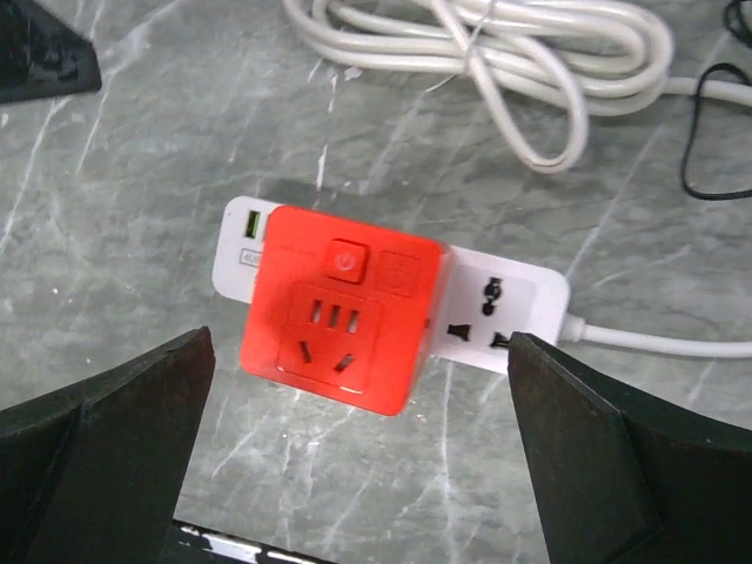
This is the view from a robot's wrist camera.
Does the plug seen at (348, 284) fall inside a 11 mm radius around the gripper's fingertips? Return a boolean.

False

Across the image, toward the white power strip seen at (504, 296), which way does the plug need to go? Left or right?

Right.

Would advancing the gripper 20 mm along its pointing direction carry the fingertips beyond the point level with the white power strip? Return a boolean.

False

